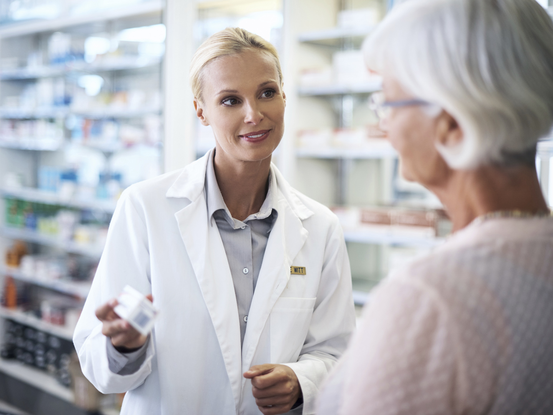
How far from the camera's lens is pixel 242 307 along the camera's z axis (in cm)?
140

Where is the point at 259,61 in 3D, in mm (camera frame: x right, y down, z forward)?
(-47, -410, 1422)

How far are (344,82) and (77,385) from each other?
108 inches

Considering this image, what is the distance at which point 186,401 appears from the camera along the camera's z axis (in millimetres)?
1356

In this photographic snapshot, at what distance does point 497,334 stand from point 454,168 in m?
0.25

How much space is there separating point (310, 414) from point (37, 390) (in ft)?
10.7

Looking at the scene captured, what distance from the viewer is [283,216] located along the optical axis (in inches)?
59.6

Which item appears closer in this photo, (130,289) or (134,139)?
(130,289)

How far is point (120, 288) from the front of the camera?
4.38 ft

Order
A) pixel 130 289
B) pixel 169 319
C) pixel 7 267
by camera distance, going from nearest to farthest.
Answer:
1. pixel 130 289
2. pixel 169 319
3. pixel 7 267

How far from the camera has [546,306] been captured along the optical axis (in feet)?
2.25

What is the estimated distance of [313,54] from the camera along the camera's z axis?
356 centimetres

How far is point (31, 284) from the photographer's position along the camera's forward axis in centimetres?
457

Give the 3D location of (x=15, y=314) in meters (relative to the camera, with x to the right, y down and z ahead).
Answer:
(-2.23, 0.91, 4.31)

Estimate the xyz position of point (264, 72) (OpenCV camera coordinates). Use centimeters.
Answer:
(-4, -38, 142)

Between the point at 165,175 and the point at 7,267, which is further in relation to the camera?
the point at 7,267

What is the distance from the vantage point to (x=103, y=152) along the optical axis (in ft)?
13.6

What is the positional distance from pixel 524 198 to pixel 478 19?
0.88 ft

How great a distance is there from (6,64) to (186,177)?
12.2 ft

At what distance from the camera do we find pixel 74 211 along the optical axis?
4266 mm

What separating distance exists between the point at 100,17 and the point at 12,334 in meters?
2.83

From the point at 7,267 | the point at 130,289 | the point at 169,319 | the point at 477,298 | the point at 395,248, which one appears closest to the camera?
the point at 477,298

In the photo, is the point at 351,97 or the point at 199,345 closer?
the point at 199,345
